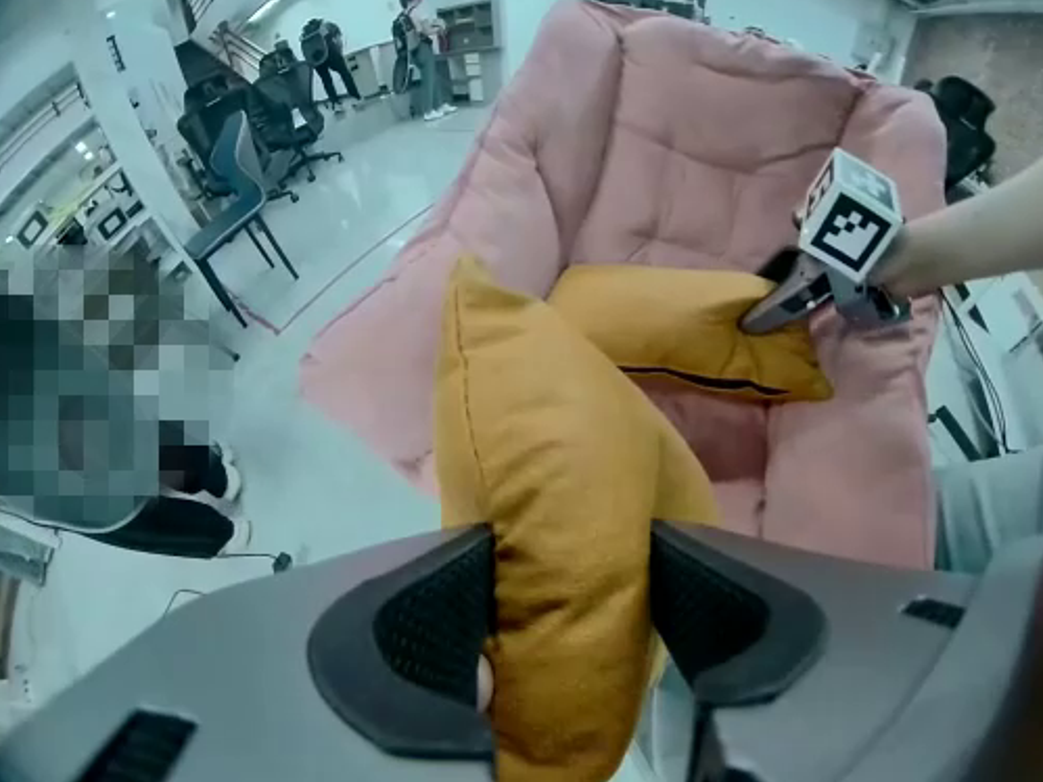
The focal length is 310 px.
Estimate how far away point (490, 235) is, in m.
0.360
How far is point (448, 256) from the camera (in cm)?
32.7
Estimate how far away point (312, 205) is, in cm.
168.7
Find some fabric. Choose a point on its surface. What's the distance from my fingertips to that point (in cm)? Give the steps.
Where the fingertips would meet: pixel (589, 520), depth ≈ 11.0 cm
Fabric: pixel (661, 320), depth ≈ 34.2 cm
Forward = object depth - fingertip depth = 34.2 - 11.0 = 23.2 cm
Right of the fingertips ≈ 9.8 cm
Down from the fingertips ≈ -11.5 cm
Total distance = sqrt(forward^2 + right^2 + down^2) = sqrt(23.2^2 + 9.8^2 + (-11.5)^2) = 27.7 cm
